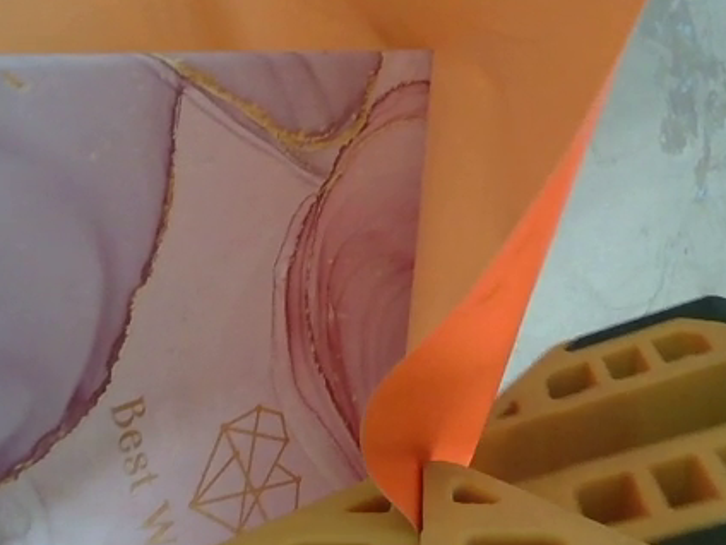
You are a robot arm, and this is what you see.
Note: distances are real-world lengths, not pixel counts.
The spot at pixel (31, 379) and the spot at pixel (271, 257) are 4.2 centimeters apart.
Seen from the camera, the gift box seen at (130, 324) lies at a depth of 11.0 centimeters.
The spot at pixel (31, 379) is at a depth of 10.2 centimeters.
